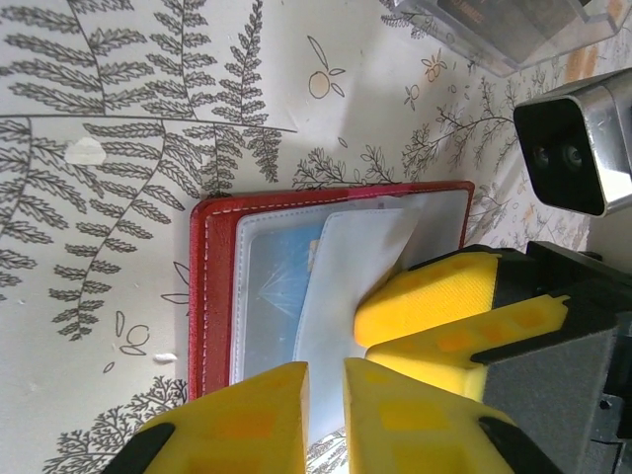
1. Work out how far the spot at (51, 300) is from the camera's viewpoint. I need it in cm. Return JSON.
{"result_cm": 8.2}
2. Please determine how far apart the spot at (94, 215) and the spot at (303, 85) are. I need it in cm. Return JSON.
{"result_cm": 6.7}
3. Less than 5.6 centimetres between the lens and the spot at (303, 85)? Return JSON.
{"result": false}
